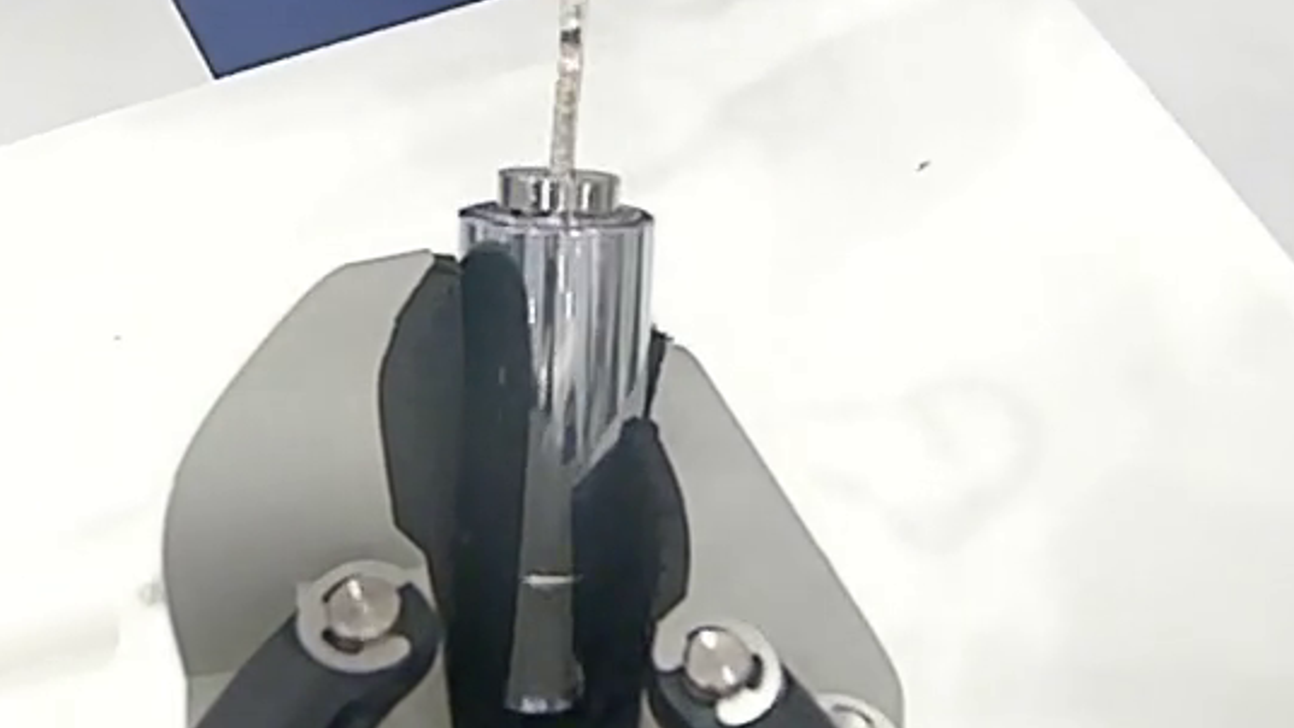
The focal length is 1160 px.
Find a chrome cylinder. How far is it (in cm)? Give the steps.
Location: (577, 249)
Edge pixels: (556, 177), (556, 712)
Apparent span = 712 − 177 = 535 px
Physical span ≈ 5.2 cm
Distance from the camera = focal length × physical span / apparent span = 1160 × 5.2 / 535 = 11.3 cm
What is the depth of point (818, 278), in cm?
45.7
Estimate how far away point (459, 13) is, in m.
0.620
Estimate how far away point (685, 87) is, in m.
0.542
